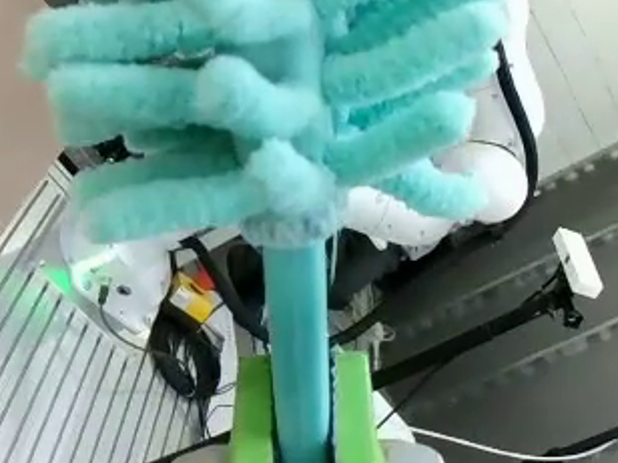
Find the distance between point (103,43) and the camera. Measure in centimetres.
9.4 cm.
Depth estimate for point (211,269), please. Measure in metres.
1.116 m.
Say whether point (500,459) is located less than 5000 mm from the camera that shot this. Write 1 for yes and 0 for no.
1
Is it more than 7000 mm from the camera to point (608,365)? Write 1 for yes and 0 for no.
0
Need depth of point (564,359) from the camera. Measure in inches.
125.9 in.
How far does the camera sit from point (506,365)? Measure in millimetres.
3397 mm.
